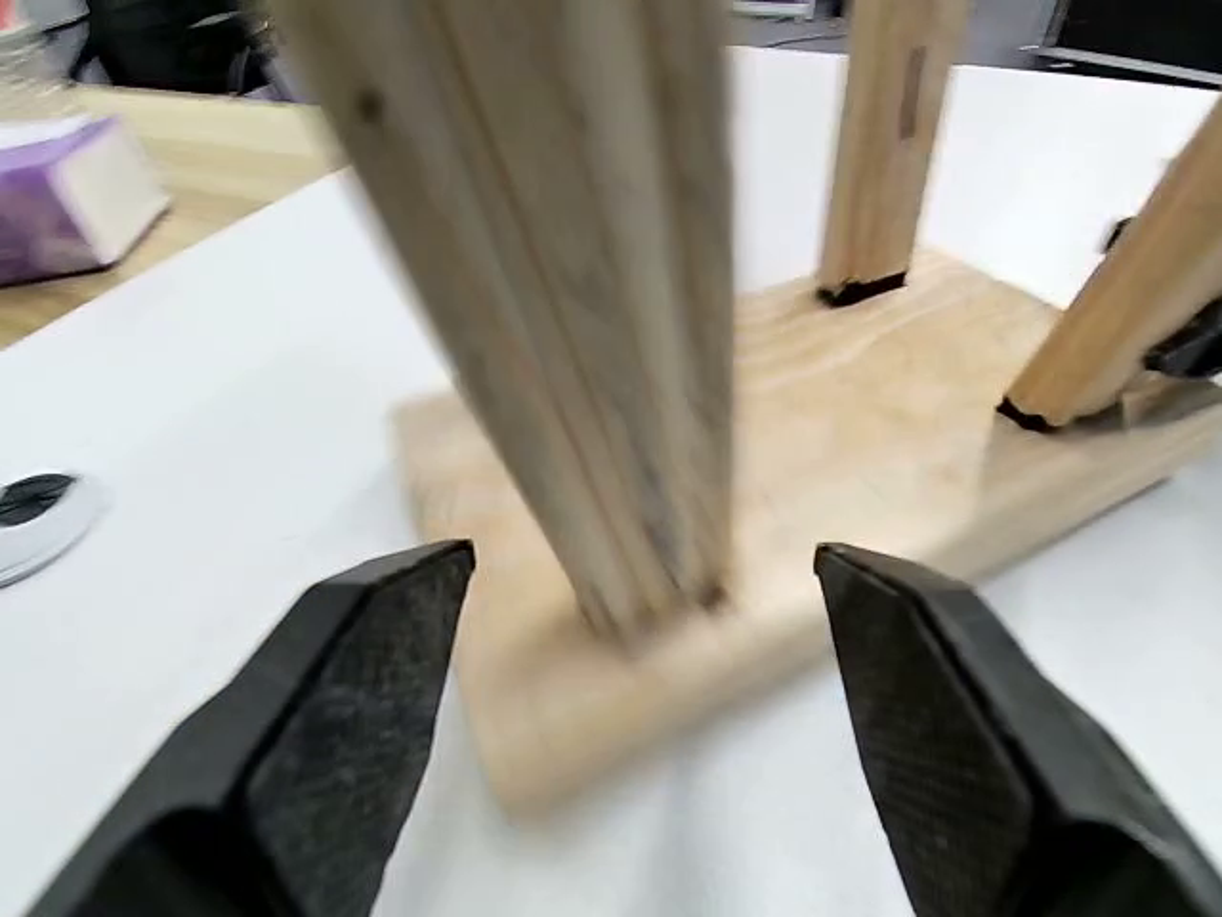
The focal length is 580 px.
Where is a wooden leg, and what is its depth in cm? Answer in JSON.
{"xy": [902, 42], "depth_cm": 17.5}
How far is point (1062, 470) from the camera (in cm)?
16.8
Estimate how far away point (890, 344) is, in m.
0.216
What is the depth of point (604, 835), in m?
0.133
